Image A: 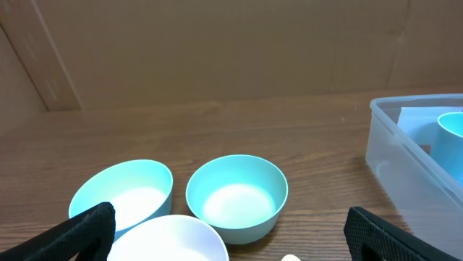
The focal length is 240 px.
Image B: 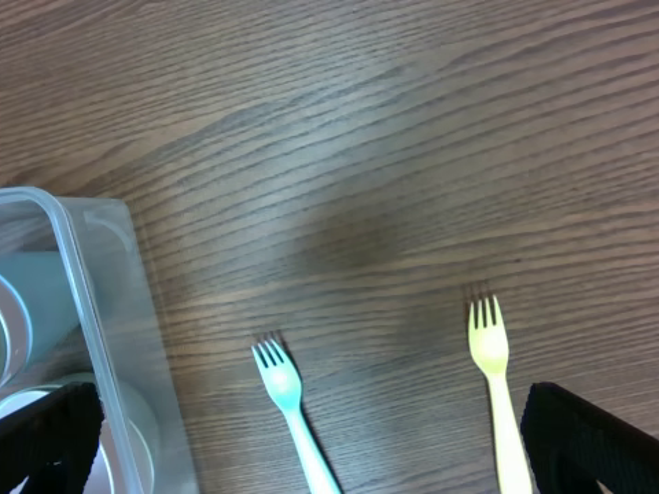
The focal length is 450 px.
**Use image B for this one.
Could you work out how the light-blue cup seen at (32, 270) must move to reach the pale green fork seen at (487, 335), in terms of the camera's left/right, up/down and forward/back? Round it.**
29 centimeters right, 5 centimeters down and 4 centimeters forward

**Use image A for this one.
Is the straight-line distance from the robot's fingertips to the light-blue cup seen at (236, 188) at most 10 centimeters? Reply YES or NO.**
NO

